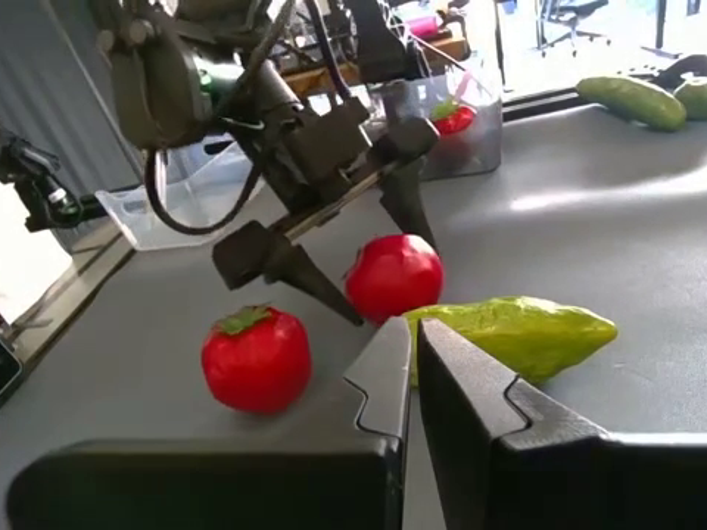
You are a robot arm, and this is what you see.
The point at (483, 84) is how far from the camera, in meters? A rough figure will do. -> 0.57 m.
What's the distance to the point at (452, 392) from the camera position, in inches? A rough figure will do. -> 3 in.
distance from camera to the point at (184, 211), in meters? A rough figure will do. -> 0.59 m.
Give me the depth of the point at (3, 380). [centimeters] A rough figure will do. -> 40 cm.
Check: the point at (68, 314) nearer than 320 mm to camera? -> No.
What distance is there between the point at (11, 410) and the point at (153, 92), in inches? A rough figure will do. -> 11 in.
